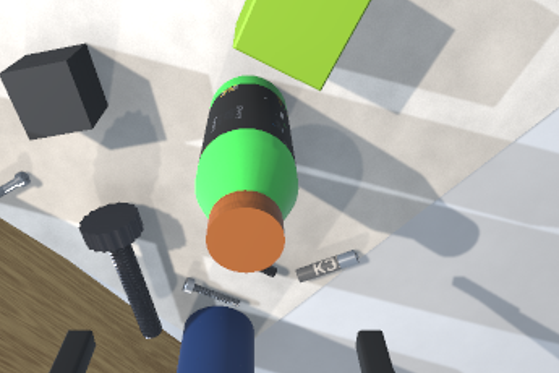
The left/right displacement of the battery relative to the tool tip is 6 centimetres right.
The left/right gap between the gripper fingers and the bolt at (x=208, y=292) measures 3 centimetres left.
With respect to the fingers, the cube at (x=55, y=91) is located on the left.
The arm's lateral step to align the jaws with the surface at (x=516, y=171) is 18 centimetres right.
Of the bottle and the surface at (x=522, y=91), the one with less distance to the fingertips is the bottle.
Taken left-right from the claw, the block at (x=302, y=10) is located 3 centimetres right.
